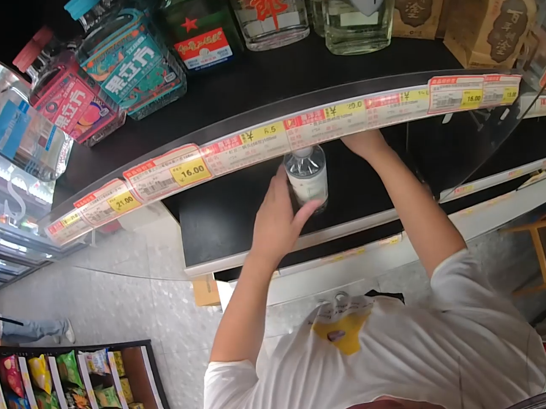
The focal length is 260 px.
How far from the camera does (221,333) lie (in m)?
0.410

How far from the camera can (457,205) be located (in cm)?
70.5

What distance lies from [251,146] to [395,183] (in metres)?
0.309

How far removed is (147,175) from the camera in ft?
0.635

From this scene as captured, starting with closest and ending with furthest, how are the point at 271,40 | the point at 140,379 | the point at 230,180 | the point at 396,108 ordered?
the point at 396,108 → the point at 271,40 → the point at 230,180 → the point at 140,379

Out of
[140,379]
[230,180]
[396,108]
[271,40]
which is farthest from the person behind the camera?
[140,379]

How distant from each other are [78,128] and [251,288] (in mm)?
343

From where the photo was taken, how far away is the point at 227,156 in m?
0.193

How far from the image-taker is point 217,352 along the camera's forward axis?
0.400 metres

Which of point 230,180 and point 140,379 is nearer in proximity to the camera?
point 230,180

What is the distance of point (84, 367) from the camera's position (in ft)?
3.318

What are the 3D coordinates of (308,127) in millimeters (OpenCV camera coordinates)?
(26, -57, 185)

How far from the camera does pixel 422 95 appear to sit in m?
0.170

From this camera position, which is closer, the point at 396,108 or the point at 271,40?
the point at 396,108

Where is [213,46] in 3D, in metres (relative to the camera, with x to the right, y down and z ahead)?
(-0.055, -0.146, 0.202)

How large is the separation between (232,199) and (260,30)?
40.0 cm

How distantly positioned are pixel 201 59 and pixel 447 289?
0.424 meters

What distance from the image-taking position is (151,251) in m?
2.096

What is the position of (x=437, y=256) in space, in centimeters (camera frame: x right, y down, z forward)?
(27.6, 8.3, 36.6)

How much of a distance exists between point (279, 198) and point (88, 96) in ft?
1.048

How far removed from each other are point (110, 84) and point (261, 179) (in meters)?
0.418

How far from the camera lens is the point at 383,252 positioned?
74.7 centimetres
